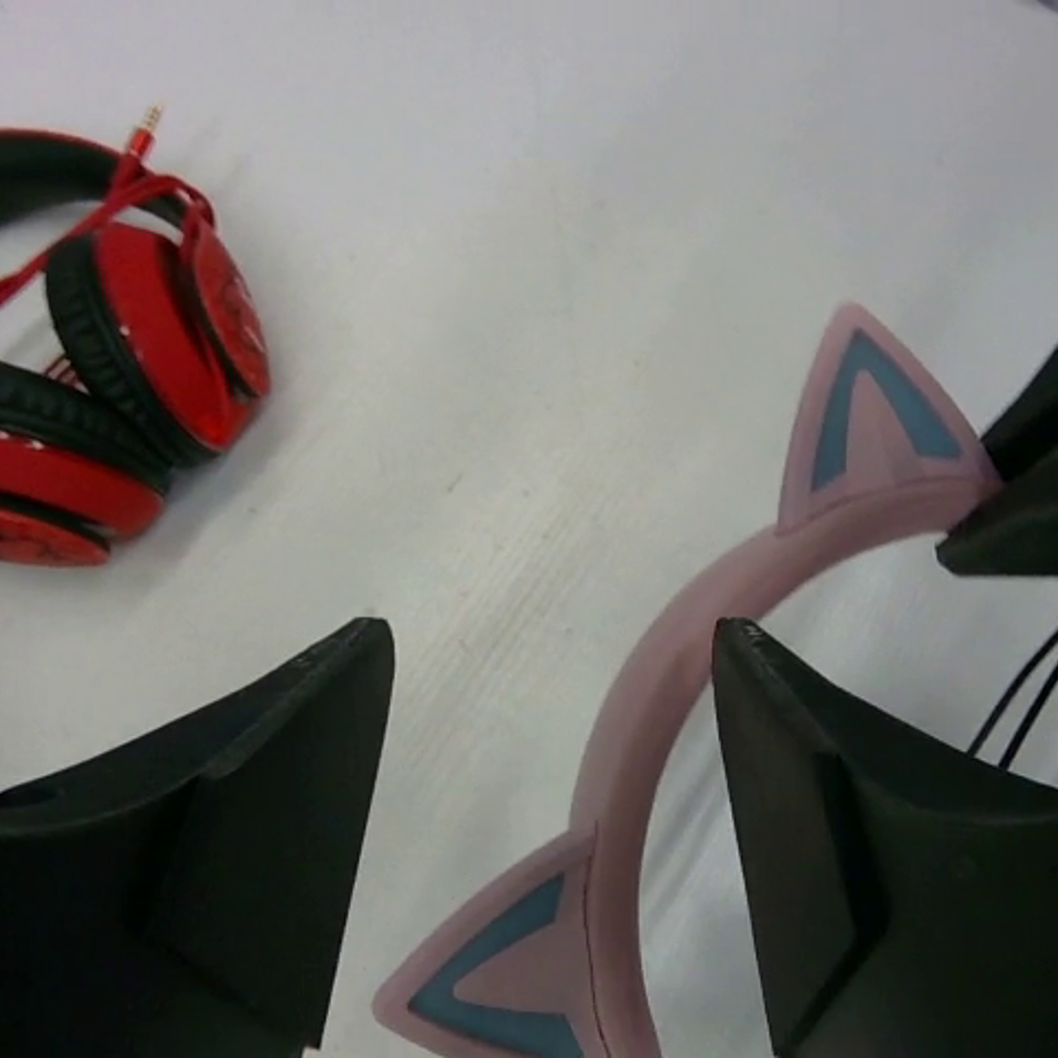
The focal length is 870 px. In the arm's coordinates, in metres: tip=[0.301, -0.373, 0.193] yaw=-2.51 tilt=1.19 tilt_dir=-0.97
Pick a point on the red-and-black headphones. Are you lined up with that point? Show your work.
Red-and-black headphones: pixel (71, 364)
Spot straight below the gripper: (527, 729)
Error right in the picture ~ -0.152 m
Error up in the picture ~ 0.107 m
Picture right, in the arm's axes = (cos(yaw), sin(yaw)) = (cos(-2.51), sin(-2.51)) = (-0.807, -0.590)
Picture up, in the arm's axes = (-sin(yaw), cos(yaw)) = (0.590, -0.807)
Move = error right * picture right + error up * picture up = -0.152 * (-0.807, -0.590) + 0.107 * (0.590, -0.807) = (0.186, 0.003) m
Goal = tip + move = (0.301, -0.373) + (0.186, 0.003) = (0.487, -0.370) m
Length of the move = sqrt(0.186**2 + 0.003**2) = 0.186 m
Lined up (within 0.02 m)? 0.186 >= 0.02, so no
